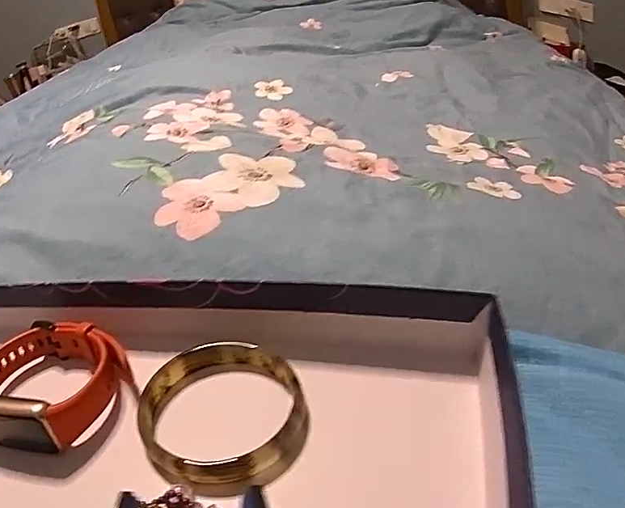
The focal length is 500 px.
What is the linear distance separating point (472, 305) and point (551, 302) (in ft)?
0.67

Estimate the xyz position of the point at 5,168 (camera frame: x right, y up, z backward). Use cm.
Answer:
(-54.9, 19.1, -79.4)

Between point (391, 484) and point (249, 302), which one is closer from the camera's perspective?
point (391, 484)

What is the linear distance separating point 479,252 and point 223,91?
1.692 feet

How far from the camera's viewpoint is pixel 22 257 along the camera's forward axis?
41.0cm

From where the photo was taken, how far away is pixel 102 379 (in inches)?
6.77

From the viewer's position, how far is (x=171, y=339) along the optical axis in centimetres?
20.2

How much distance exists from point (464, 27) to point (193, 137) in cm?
126.5

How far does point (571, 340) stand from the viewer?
1.044 feet

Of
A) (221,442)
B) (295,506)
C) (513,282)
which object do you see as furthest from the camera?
(513,282)

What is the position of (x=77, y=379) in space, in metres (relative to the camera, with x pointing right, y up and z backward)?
(-0.102, -0.053, -0.193)

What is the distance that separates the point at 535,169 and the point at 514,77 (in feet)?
1.65

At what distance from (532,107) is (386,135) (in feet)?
1.14

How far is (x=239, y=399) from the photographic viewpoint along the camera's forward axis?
0.18 meters

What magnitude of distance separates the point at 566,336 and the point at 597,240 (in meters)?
0.17

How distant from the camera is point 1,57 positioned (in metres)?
2.24

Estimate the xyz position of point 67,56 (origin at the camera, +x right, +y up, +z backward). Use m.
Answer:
(-1.123, 1.069, -2.156)

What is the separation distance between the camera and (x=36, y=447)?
0.16 metres

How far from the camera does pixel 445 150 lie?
65.6cm

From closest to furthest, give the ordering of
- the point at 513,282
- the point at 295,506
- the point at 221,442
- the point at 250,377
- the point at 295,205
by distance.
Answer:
1. the point at 295,506
2. the point at 221,442
3. the point at 250,377
4. the point at 513,282
5. the point at 295,205

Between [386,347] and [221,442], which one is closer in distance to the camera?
[221,442]

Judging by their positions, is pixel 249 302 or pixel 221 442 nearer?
pixel 221 442

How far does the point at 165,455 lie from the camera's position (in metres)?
0.15
